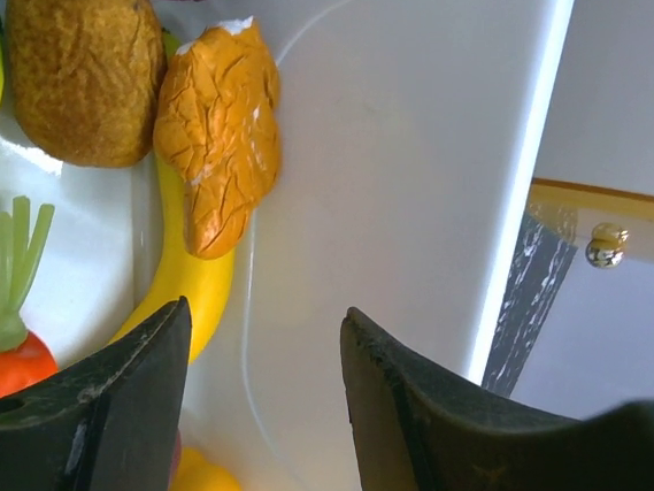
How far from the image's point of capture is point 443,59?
165 mm

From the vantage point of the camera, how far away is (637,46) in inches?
10.70

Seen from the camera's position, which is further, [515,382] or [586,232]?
[515,382]

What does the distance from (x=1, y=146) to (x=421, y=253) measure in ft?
0.51

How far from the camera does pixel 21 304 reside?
0.16 m

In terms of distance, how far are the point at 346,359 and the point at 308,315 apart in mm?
76

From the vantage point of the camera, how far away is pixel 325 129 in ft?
0.65

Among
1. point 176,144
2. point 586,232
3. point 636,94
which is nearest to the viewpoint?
point 176,144

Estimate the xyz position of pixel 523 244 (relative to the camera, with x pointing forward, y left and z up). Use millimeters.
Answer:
(676, -252, 1)

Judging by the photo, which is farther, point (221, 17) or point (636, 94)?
point (636, 94)

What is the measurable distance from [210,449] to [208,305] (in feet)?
0.33

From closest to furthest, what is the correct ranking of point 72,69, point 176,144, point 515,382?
1. point 72,69
2. point 176,144
3. point 515,382

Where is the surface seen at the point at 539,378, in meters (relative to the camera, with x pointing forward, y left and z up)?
(0.897, -0.364, -0.231)

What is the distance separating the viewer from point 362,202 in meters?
0.19

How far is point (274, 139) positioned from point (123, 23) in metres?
0.07

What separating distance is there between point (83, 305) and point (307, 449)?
12.3 centimetres

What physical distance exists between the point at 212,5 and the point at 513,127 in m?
0.13

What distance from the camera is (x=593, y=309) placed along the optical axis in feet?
3.00

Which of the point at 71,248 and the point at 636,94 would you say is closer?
the point at 71,248

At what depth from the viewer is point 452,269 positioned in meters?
0.18

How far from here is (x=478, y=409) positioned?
75mm

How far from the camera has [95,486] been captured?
0.239ft

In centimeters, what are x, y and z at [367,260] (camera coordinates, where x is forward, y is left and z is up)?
(19.7, -1.5, -0.6)
